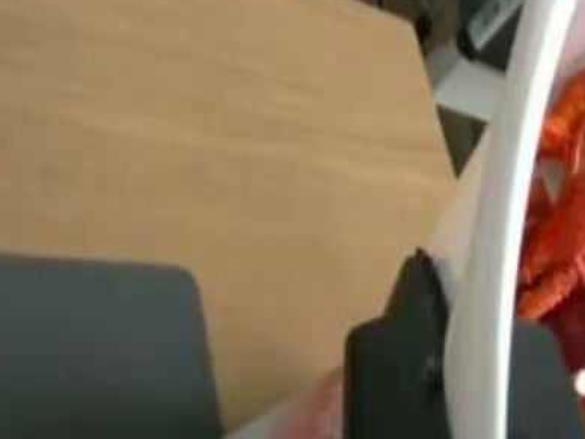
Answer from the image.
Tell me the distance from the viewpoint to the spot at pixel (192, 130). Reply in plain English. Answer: About 59.2 centimetres.
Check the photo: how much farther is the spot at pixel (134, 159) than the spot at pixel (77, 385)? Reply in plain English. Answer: Roughly 9.3 centimetres farther from the camera.
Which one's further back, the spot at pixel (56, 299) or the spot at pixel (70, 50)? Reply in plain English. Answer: I think the spot at pixel (70, 50).
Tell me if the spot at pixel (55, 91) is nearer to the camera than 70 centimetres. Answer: yep
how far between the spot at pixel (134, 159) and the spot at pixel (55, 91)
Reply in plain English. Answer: ~6.2 centimetres
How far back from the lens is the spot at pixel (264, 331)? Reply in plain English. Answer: Estimated at 55.6 centimetres.
